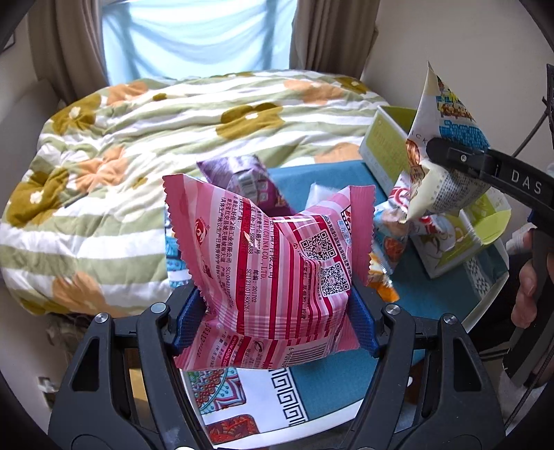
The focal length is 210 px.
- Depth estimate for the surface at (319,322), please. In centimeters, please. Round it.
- 8 centimeters.
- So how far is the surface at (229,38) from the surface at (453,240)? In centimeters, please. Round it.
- 148 centimeters.
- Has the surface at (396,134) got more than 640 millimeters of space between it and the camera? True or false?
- False.
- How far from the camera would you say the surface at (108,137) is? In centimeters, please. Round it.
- 65 centimeters.
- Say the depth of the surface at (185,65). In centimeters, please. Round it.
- 103 centimeters.
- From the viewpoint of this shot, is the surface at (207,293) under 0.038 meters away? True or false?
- False.
